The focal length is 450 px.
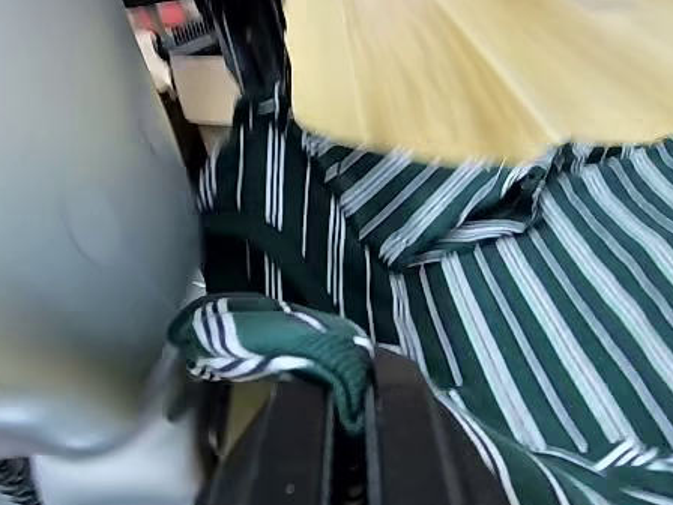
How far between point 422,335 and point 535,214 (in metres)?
0.130

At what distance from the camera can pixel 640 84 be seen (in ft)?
1.335

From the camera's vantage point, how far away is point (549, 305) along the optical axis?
22.7cm

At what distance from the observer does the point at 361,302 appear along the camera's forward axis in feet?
0.730

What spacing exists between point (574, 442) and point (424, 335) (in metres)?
0.075

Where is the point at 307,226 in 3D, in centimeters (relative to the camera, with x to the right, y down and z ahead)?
(-1.6, -1.4, 24.8)

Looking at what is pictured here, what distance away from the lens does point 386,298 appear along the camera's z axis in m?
0.230

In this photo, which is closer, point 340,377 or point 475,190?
point 340,377

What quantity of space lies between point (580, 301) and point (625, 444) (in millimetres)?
89

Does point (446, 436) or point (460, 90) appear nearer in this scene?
point (446, 436)

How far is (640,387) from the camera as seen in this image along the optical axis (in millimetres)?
186

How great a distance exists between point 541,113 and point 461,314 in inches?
10.03

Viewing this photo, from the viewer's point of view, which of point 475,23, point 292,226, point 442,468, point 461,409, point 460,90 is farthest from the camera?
point 475,23

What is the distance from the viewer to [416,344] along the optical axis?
0.204 meters

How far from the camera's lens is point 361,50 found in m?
0.614

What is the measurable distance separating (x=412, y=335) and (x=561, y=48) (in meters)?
0.432

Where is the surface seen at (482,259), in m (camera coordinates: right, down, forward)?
(0.086, 0.004, 0.265)

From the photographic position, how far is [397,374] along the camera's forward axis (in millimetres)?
74

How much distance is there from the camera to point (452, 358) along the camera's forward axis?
0.201m

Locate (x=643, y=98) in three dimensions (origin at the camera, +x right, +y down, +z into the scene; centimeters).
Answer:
(25.3, -12.5, 38.6)

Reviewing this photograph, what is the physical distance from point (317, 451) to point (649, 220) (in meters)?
0.276

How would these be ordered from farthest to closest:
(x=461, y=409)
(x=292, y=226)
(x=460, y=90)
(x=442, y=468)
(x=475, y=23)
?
(x=475, y=23) → (x=460, y=90) → (x=292, y=226) → (x=461, y=409) → (x=442, y=468)
